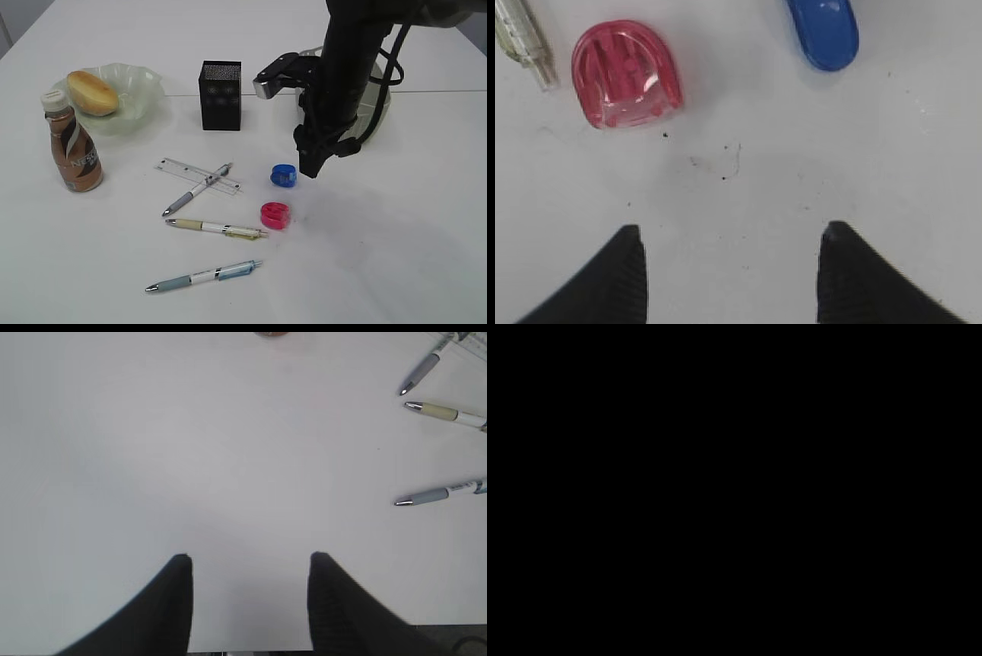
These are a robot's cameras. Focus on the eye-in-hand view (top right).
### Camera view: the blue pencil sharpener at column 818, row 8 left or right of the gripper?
right

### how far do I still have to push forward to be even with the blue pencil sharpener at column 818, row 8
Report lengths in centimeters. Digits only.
6.4

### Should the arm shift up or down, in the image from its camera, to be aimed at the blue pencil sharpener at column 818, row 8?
up

